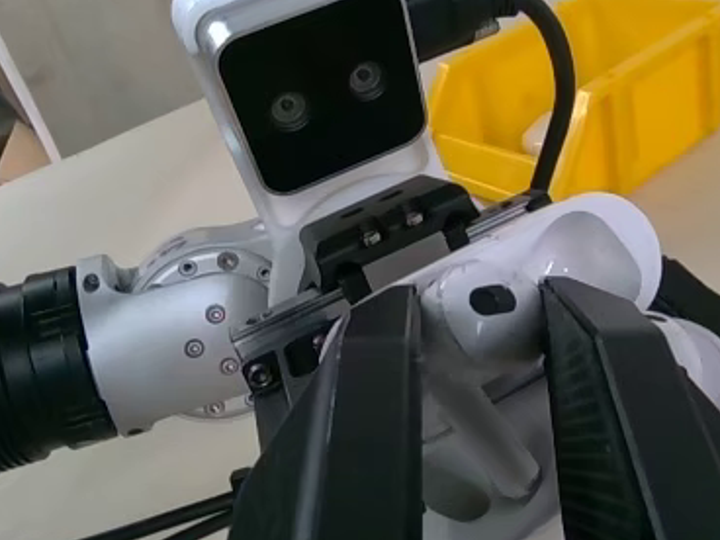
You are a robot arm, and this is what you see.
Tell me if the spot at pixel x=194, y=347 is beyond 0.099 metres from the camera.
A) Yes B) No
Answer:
A) Yes
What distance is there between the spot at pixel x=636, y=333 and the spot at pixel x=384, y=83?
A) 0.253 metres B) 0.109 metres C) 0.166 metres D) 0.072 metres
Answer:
B) 0.109 metres
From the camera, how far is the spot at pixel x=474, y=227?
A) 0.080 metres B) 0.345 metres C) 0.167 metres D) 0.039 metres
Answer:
C) 0.167 metres
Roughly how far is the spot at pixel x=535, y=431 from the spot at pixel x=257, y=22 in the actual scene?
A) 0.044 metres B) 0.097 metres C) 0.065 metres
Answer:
B) 0.097 metres
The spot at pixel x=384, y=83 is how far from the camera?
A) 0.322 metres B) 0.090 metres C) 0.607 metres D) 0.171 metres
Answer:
D) 0.171 metres
